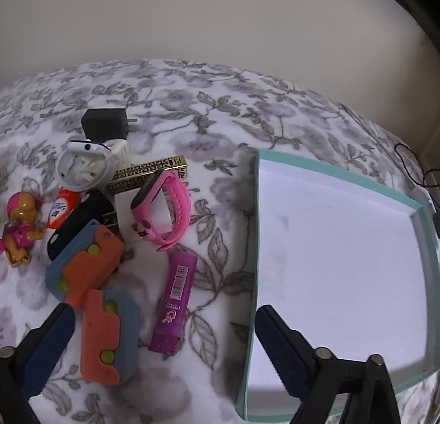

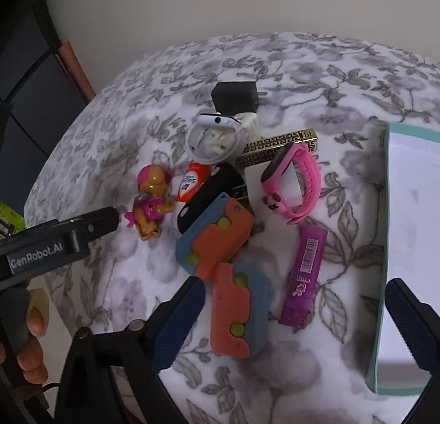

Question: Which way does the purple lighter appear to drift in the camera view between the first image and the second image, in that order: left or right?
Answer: right

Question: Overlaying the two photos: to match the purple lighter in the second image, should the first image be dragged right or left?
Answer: right

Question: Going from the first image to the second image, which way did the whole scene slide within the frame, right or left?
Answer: right

